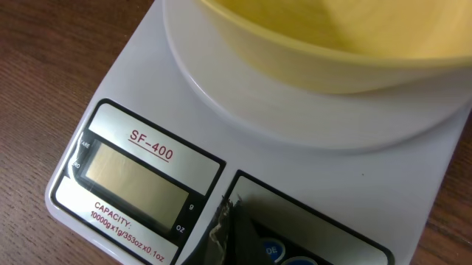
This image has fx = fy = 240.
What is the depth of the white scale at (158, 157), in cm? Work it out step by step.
Actual size ≈ 15.5 cm
Edge pixels: (85, 111), (431, 204)
Size in pixels = √((431 − 85)² + (204 − 111)²) = 358 px
Distance = focal length × actual size / size in pixels = 240 × 15.5 / 358 = 10.4 cm
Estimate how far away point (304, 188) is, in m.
0.096
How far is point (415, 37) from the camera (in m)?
0.086
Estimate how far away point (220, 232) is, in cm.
7.0
